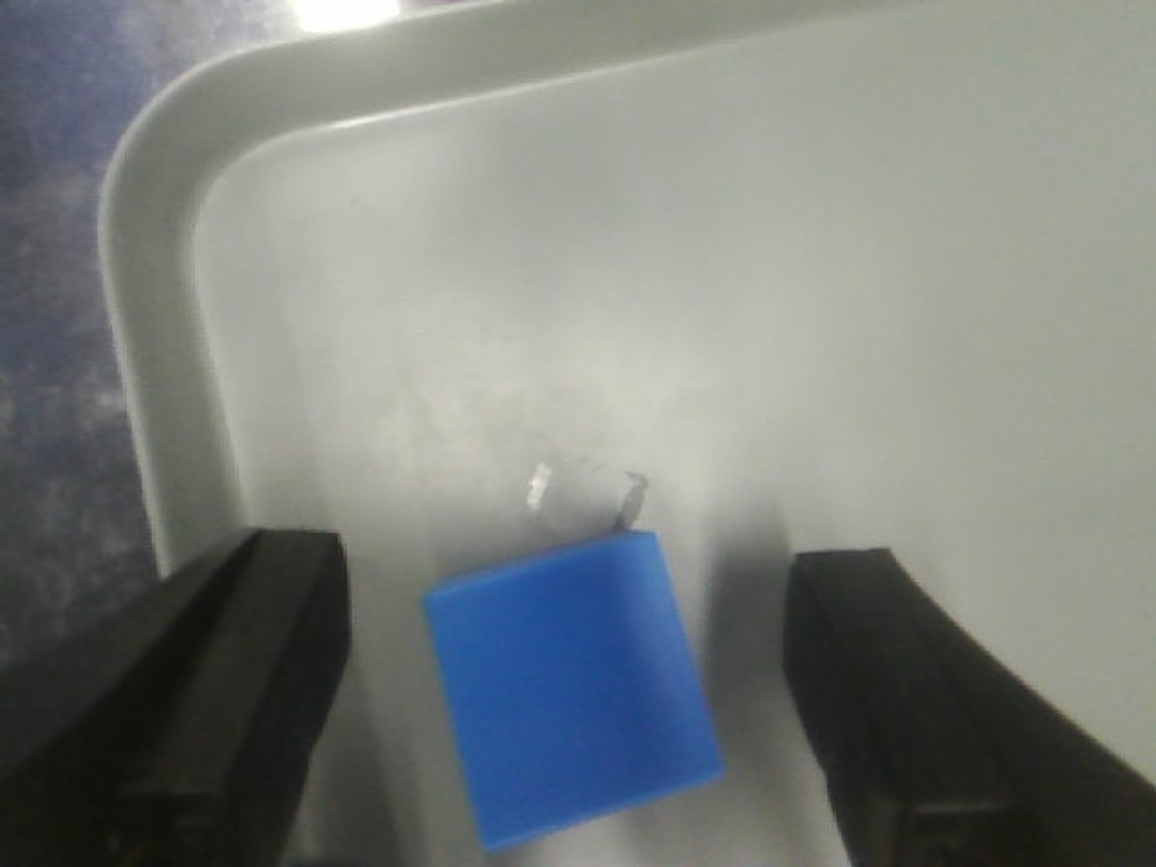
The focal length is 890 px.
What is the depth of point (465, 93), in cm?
16.8
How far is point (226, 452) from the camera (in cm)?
15.3
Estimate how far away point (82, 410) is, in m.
0.155
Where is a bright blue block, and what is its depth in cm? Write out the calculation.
Location: (580, 714)
Edges: (531, 559), (606, 812)
Size in pixels = sqrt((606 - 531)^2 + (812 - 559)^2) = 264 px
True size: about 3.4 cm
Distance = focal length * true size / size in pixels = 890 * 3.4 / 264 = 11.5 cm
